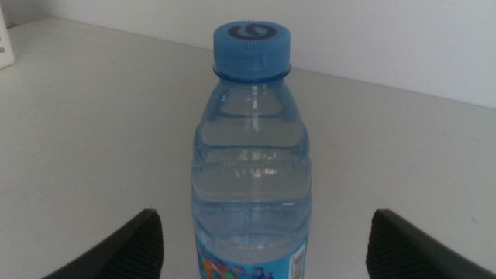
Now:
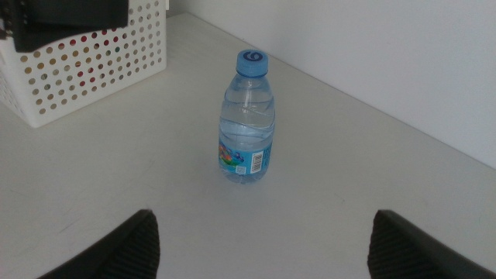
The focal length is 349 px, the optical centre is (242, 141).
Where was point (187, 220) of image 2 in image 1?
[25, 196]
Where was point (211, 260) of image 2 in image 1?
[53, 230]
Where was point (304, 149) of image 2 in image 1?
[183, 108]
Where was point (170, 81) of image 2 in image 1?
[24, 76]
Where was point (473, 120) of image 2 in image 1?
[349, 47]
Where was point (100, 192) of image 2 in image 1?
out of view
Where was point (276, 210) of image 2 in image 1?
[146, 165]
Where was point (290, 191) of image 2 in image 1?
[165, 145]
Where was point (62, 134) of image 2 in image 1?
out of view
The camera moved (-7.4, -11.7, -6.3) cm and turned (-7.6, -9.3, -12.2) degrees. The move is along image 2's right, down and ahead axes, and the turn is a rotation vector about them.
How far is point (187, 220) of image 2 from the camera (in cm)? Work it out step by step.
In image 1: (25, 196)
Lens distortion: small
With the camera's turn undone = (25, 196) rotated by (7.6, 9.3, 12.2) degrees = (96, 110)
Parallax in y = 110 - 220 = -110 px
Pixels from centre = 110 - 141 = -31 px
Depth = (focal length * move down - pixels from centre * move ahead) / parallax = (349 * (-11.7) - (-31) * (-6.3)) / (-110) = (-4083.3 - 195.3) / (-110) = -4278.6 / (-110) = 38.9 cm
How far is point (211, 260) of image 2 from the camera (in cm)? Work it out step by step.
In image 1: (53, 230)
Lens distortion: small
With the camera's turn undone = (53, 230) rotated by (7.6, 9.3, 12.2) degrees = (115, 146)
Parallax in y = 146 - 260 = -114 px
Pixels from centre = 146 - 141 = 5 px
Depth = (focal length * move down - pixels from centre * move ahead) / parallax = (349 * (-11.7) - 5 * (-6.3)) / (-114) = (-4083.3 - (-31.5)) / (-114) = -4051.8 / (-114) = 35.5 cm
